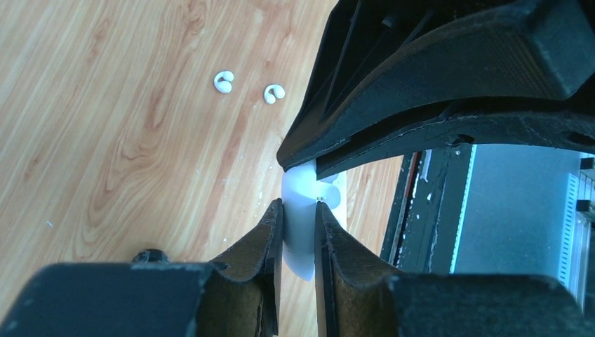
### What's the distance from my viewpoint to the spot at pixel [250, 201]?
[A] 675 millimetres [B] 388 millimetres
[B] 388 millimetres

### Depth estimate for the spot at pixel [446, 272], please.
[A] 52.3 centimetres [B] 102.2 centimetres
[A] 52.3 centimetres

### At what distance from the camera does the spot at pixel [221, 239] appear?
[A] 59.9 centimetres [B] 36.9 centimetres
[B] 36.9 centimetres

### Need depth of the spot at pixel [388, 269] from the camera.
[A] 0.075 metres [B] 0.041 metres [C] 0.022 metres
[A] 0.075 metres

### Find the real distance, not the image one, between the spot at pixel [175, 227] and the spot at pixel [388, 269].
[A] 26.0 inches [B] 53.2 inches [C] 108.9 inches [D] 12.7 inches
[D] 12.7 inches

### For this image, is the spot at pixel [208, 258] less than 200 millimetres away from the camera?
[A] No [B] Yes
[A] No

